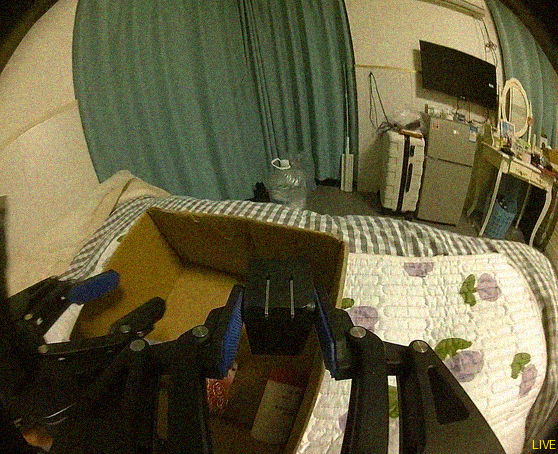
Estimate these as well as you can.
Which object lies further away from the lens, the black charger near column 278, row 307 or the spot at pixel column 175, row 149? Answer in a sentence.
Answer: My answer is the spot at pixel column 175, row 149.
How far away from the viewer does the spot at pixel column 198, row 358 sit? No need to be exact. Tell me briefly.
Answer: Roughly 6 centimeters.
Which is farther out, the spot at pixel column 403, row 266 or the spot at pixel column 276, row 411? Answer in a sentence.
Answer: That would be the spot at pixel column 403, row 266.
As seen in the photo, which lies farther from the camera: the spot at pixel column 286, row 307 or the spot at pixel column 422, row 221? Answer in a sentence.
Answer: That's the spot at pixel column 422, row 221.
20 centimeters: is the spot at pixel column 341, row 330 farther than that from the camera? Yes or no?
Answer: No
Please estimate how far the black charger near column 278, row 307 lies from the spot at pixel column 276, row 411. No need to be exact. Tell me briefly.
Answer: 13 centimeters
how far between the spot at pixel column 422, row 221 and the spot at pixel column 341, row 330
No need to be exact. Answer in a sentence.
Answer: It comes to 172 centimeters.
